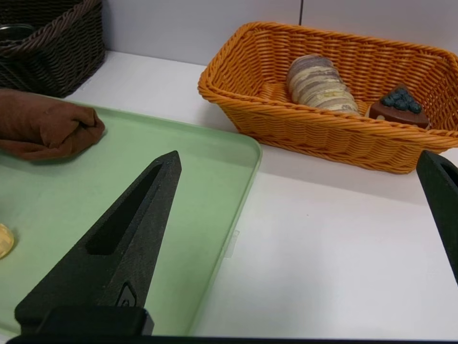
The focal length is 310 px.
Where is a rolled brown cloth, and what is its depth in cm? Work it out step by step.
Position in the image: (30, 121)
Opposite edges: (23, 159), (39, 95)
Size in pixels = √((39 - 23)² + (159 - 95)²) = 66 px
Actual size ≈ 7.6 cm
Distance from the camera = focal length · actual size / size in pixels = 310 · 7.6 / 66 = 35.7 cm
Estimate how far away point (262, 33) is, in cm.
44.7
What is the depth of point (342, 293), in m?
0.276
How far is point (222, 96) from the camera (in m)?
0.324
